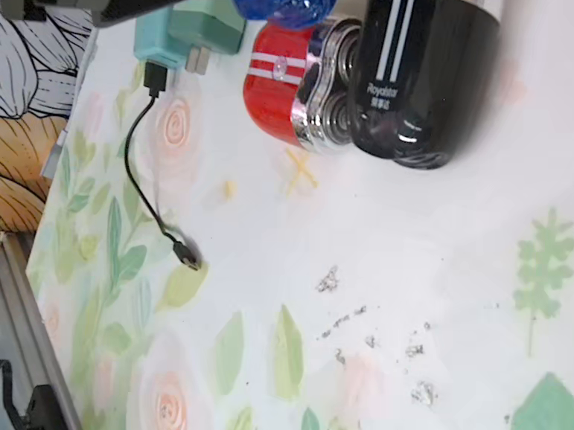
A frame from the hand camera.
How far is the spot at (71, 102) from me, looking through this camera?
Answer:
58.3cm
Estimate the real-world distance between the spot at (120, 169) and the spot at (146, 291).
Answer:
10.4cm
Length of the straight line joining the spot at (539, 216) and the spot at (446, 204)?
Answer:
4.1cm
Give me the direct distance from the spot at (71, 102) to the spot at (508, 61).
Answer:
49.9cm
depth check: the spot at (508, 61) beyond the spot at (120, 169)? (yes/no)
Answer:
no
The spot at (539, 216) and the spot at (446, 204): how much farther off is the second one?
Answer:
3.3cm
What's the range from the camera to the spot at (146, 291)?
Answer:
38.7cm
